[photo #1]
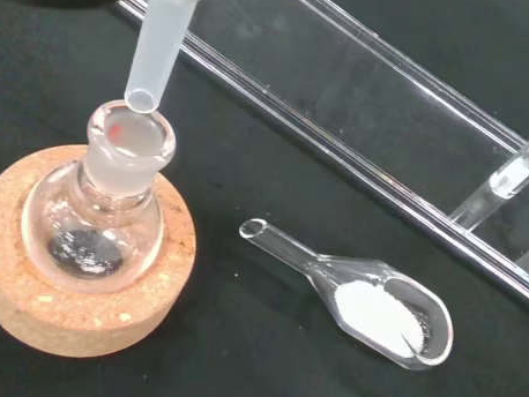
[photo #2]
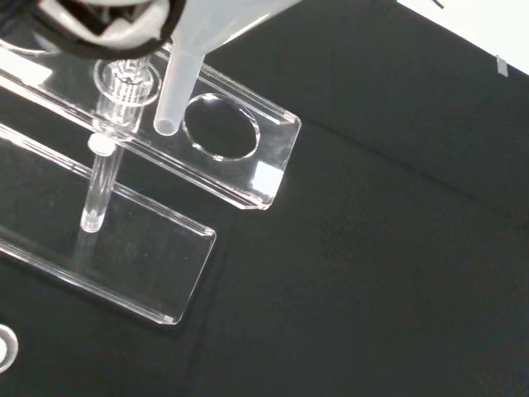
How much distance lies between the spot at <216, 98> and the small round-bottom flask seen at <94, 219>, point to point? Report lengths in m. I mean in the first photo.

0.135

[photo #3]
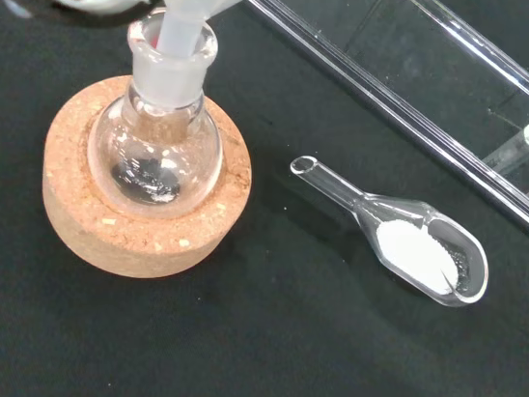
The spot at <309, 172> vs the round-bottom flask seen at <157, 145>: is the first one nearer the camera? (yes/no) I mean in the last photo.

No

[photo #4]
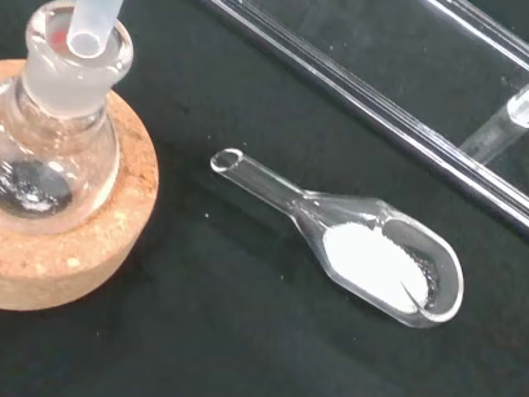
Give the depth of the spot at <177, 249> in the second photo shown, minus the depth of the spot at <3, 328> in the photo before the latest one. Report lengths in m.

0.234

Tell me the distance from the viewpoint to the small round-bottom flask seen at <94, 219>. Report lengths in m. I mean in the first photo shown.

0.247

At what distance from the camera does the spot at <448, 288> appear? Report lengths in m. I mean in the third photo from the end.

0.566

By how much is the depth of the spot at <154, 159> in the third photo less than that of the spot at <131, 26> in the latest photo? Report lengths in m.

0.111

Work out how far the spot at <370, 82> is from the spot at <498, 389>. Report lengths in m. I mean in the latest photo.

0.141

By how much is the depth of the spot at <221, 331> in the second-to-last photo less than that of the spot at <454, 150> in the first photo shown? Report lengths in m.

0.164

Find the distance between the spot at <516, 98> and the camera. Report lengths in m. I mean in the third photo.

0.366

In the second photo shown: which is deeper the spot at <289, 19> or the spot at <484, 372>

spot at <289, 19>

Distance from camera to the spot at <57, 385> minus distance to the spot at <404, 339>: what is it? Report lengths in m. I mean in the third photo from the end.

-0.144

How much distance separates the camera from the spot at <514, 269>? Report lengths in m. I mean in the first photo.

0.370

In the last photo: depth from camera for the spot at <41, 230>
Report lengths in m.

0.238

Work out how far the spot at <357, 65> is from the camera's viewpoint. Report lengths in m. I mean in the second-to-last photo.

0.331

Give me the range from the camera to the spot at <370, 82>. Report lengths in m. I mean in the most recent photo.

0.359

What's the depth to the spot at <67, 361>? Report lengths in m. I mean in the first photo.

0.268

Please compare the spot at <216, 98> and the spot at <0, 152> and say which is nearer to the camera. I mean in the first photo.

spot at <0, 152>

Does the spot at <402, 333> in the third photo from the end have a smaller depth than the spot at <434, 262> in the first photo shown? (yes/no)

No

